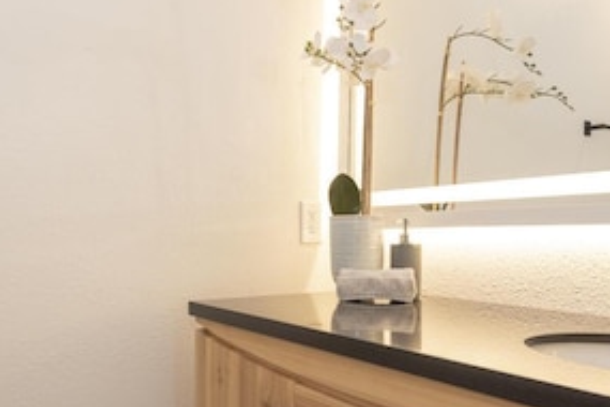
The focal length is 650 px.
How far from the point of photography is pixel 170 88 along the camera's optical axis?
162 centimetres

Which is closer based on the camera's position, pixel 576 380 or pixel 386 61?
pixel 576 380

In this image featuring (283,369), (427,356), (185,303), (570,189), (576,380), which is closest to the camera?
(576,380)

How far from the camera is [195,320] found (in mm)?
1516

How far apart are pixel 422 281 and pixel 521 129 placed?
427 millimetres

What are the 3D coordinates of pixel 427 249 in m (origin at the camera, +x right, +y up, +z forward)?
(0.30, -0.12, 1.65)

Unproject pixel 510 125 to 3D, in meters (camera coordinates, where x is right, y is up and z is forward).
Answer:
(0.45, 0.17, 1.51)

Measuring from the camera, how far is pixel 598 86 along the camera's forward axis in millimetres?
1341

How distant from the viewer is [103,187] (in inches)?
59.0

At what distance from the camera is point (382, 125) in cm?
183

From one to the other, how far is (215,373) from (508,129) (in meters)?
0.84

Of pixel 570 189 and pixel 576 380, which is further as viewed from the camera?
pixel 570 189

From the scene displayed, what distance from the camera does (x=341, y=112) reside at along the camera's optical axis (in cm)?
194

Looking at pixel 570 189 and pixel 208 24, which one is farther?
pixel 208 24

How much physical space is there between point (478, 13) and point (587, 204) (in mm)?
547

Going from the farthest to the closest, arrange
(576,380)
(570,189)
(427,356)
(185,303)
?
(185,303) → (570,189) → (427,356) → (576,380)

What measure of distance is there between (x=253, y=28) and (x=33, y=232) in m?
0.80

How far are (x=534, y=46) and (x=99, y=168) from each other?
3.27ft

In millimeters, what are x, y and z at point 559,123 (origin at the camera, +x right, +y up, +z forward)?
(518, 157, 1398)

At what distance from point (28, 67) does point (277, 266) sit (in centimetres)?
79

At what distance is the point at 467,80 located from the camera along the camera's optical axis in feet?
5.26

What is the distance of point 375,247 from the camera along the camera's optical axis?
5.27 feet

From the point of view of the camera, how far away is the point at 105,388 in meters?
1.47
